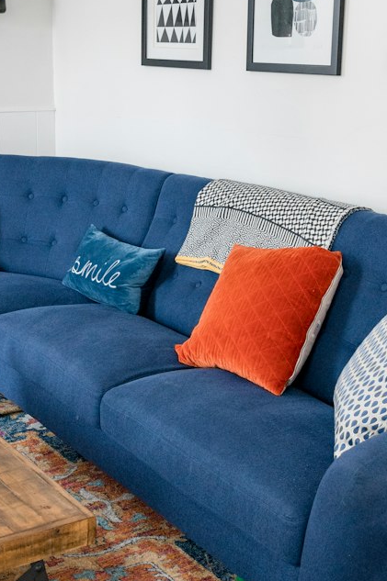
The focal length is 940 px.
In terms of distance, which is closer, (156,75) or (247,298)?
(247,298)

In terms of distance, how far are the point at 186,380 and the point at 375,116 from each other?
1.06m

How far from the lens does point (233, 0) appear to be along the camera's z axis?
3468 millimetres

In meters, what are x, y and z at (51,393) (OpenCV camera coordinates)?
(-0.44, 0.32, 2.88)

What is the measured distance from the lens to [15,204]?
3.97 metres

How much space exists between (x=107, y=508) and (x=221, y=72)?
1.71 metres

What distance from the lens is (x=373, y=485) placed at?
1.91 metres

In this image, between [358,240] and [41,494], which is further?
[358,240]

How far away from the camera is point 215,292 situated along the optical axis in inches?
112

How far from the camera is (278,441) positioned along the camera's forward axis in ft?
7.40

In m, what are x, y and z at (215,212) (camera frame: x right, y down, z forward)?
(0.07, -0.26, 3.16)

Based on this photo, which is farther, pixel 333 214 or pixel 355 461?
pixel 333 214

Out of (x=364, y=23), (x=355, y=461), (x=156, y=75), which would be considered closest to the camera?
(x=355, y=461)

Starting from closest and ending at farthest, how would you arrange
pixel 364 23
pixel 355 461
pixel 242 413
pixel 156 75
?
pixel 355 461 → pixel 242 413 → pixel 364 23 → pixel 156 75

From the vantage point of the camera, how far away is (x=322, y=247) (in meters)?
2.74

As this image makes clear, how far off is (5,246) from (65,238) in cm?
29

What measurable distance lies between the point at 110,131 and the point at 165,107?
47cm

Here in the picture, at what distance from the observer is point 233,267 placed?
2808 mm

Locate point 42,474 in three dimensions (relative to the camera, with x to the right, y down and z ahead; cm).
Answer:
(-33, 41, 206)

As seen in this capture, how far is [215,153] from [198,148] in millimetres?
114

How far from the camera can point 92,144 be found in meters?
4.42

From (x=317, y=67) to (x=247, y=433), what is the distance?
1.40 metres

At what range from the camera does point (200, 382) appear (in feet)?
8.56
